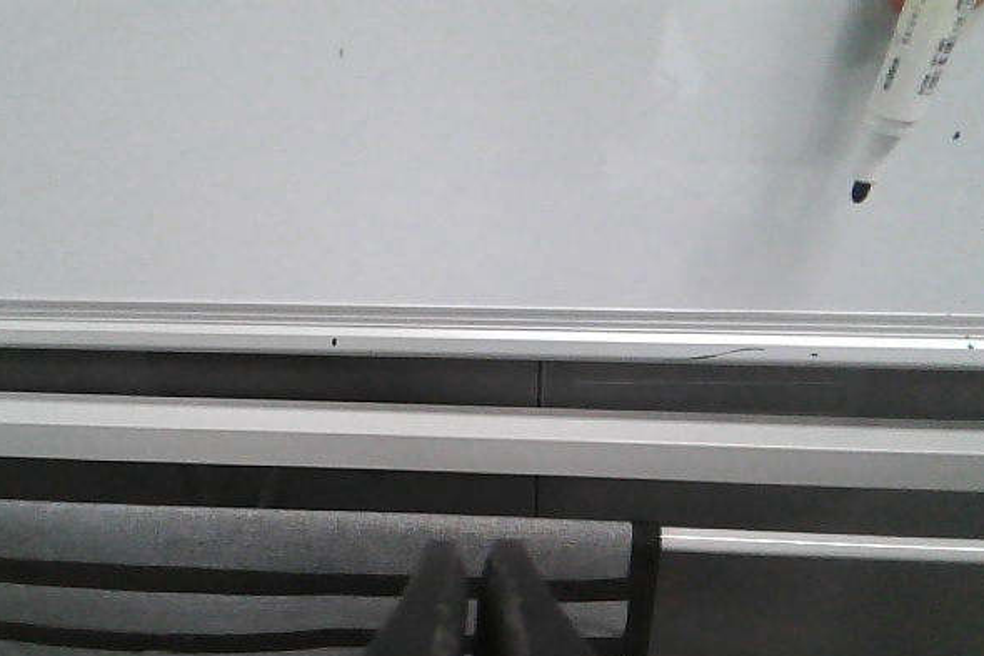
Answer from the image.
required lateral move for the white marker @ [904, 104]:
Right.
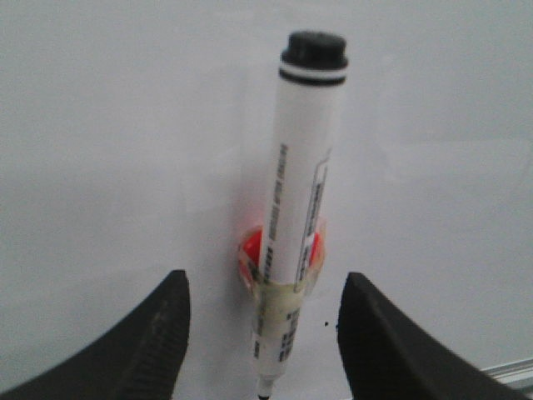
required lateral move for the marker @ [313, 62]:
Right.
